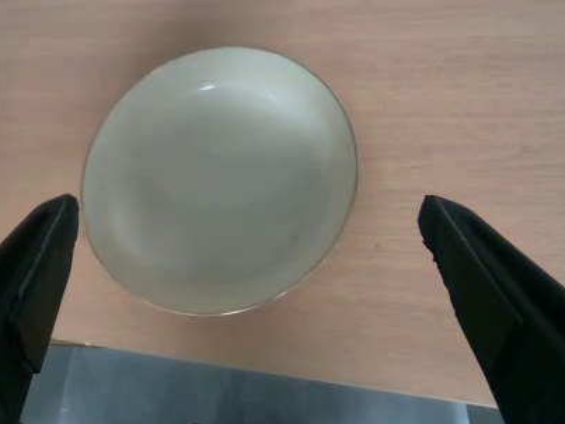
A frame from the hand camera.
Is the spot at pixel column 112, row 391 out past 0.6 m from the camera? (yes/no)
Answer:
yes
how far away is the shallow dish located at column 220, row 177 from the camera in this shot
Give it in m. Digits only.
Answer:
0.243
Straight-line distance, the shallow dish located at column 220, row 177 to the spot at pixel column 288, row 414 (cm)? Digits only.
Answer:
82.6
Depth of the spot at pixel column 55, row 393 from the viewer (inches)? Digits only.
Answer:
38.9
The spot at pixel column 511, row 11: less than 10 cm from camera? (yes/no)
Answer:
no
